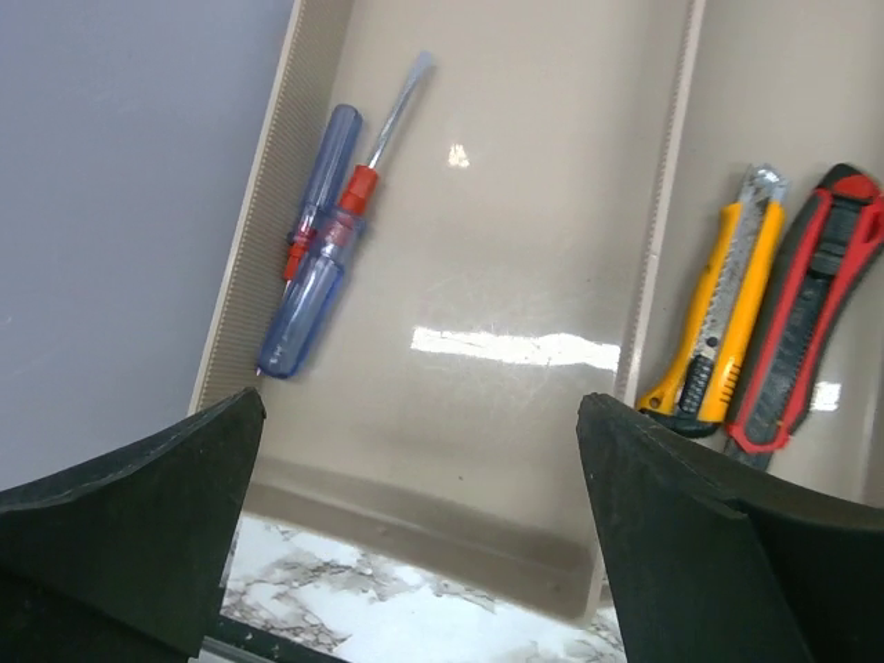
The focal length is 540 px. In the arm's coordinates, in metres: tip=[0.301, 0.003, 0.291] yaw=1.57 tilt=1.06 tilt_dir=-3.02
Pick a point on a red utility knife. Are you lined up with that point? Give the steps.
Red utility knife: at (833, 241)
Spot straight below the gripper: (475, 414)
Error right in the image ≈ 0.161 m
Error up in the image ≈ 0.078 m
Image right, in the arm's axes = (cos(yaw), sin(yaw)) = (cos(1.57), sin(1.57)) = (0.001, 1.000)
Image up, in the arm's axes = (-sin(yaw), cos(yaw)) = (-1.000, 0.001)
Move = error right · image right + error up · image up = 0.161 · (0.001, 1.000) + 0.078 · (-1.000, 0.001) = (-0.078, 0.161) m
Goal = tip + move = (0.301, 0.003) + (-0.078, 0.161) = (0.223, 0.164) m
Distance to move = √((-0.078)² + 0.161²) = 0.179 m
Lined up (within 0.02 m)? 0.179 ≥ 0.02, so no
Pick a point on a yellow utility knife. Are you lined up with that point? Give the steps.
Yellow utility knife: at (688, 401)
Spot straight below the gripper: (475, 414)
Error right in the image ≈ 0.094 m
Error up in the image ≈ 0.006 m
Image right, in the arm's axes = (cos(yaw), sin(yaw)) = (cos(1.57), sin(1.57)) = (0.001, 1.000)
Image up, in the arm's axes = (-sin(yaw), cos(yaw)) = (-1.000, 0.001)
Move = error right · image right + error up · image up = 0.094 · (0.001, 1.000) + 0.006 · (-1.000, 0.001) = (-0.006, 0.094) m
Goal = tip + move = (0.301, 0.003) + (-0.006, 0.094) = (0.295, 0.097) m
Distance to move = √((-0.006)² + 0.094²) = 0.094 m
Lined up (within 0.02 m)? 0.094 ≥ 0.02, so no
